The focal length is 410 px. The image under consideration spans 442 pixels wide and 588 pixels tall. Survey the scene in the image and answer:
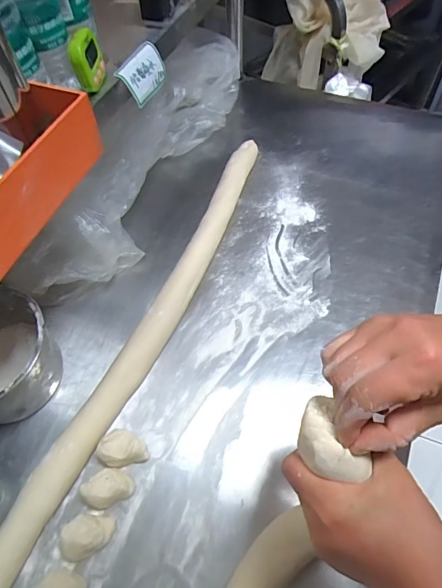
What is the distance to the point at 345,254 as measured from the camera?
0.66m

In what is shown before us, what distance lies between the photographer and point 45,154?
1.296 ft

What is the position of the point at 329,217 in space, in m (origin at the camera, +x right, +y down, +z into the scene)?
(0.187, -0.132, 0.703)

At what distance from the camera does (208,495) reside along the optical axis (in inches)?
19.45

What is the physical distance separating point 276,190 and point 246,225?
0.10m

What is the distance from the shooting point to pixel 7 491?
1.656 ft

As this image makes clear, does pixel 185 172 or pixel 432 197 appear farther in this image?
pixel 185 172

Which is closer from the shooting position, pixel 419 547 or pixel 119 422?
pixel 419 547

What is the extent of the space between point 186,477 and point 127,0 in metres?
0.71

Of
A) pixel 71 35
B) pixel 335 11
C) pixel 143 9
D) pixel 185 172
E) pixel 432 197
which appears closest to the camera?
pixel 71 35

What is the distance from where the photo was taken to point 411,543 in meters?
0.26

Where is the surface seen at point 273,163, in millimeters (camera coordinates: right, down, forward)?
(100, -250, 778)

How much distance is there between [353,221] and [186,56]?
17.84 inches

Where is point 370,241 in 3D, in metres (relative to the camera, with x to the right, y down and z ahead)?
(0.246, -0.086, 0.672)

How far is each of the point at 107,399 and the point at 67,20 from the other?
0.47m

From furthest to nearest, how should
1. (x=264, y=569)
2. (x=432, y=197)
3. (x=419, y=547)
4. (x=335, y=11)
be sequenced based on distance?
(x=335, y=11) > (x=432, y=197) > (x=264, y=569) > (x=419, y=547)

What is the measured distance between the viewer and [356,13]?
3.068 feet

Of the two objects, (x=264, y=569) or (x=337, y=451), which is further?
(x=264, y=569)

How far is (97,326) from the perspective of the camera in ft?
2.03

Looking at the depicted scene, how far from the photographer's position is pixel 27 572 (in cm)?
45.7

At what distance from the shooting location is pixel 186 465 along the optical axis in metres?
0.51

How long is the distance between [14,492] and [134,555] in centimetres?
17.1

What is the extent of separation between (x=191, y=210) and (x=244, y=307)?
0.23 meters
